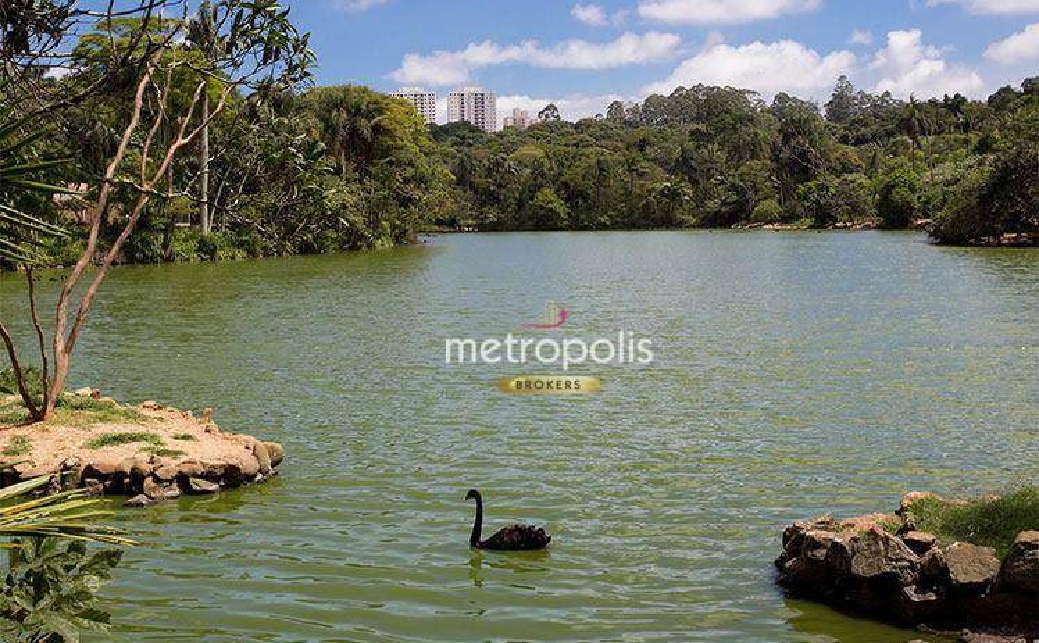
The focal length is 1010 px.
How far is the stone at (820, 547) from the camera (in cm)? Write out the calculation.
Endpoints: (822, 530), (814, 561)
True size ≈ 23.1 cm
Size in the image = √((822 − 814)² + (561 − 530)²) = 32 px
Depth = focal length × true size / size in the image = 1010 × 23.1 / 32 = 729.1 cm
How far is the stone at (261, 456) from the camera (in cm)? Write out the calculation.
Endpoints: (255, 441), (269, 474)
True size ≈ 37.2 cm
Size in the image = √((269 − 255)² + (474 − 441)²) = 36 px
Depth = focal length × true size / size in the image = 1010 × 37.2 / 36 = 1043.7 cm
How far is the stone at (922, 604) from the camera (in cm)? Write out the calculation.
Endpoints: (894, 606), (944, 606)
True size ≈ 33.7 cm
Size in the image = 944 − 894 = 50 px
Depth = focal length × true size / size in the image = 1010 × 33.7 / 50 = 680.7 cm
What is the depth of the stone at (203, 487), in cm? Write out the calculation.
Endpoints: (188, 484), (220, 488)
True size ≈ 30.8 cm
Size in the image = √((220 − 188)² + (488 − 484)²) = 32 px
Depth = focal length × true size / size in the image = 1010 × 30.8 / 32 = 972.1 cm
